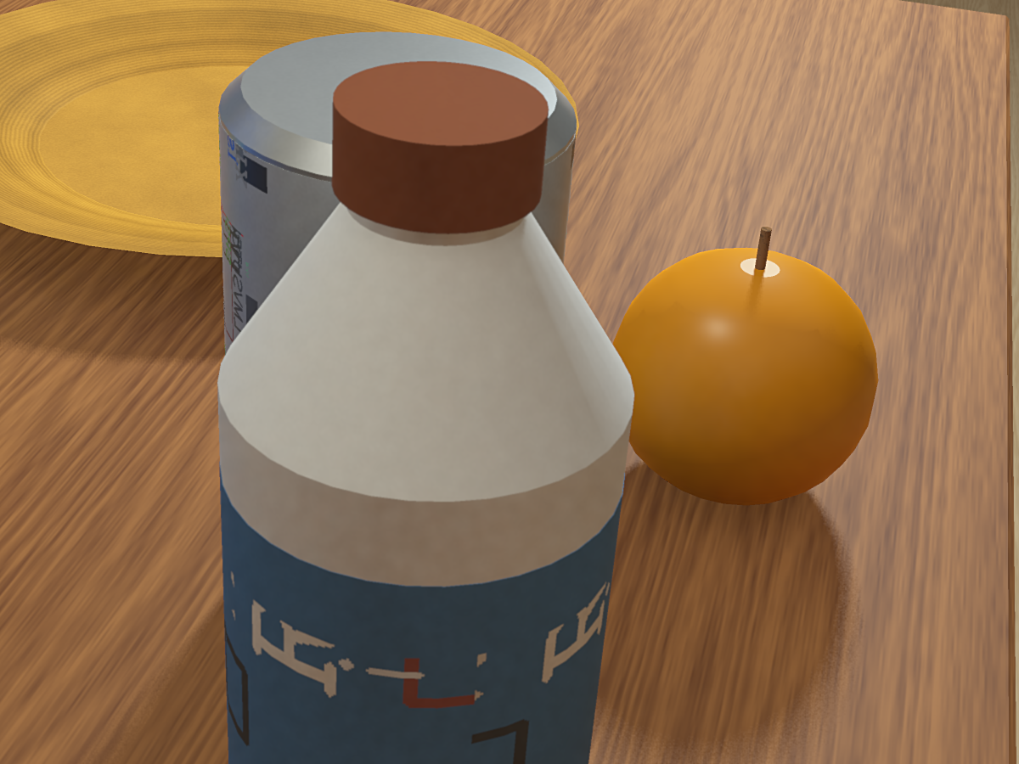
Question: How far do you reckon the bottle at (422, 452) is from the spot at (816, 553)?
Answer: 19.1 cm

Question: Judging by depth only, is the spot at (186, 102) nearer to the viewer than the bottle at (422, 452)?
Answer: no

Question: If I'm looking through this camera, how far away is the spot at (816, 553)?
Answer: 39.7 cm

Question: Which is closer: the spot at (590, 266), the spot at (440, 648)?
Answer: the spot at (440, 648)

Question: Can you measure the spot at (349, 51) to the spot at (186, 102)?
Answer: 28.5 cm

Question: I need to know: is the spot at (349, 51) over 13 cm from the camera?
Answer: yes

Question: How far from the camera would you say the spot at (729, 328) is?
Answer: 37.7 cm

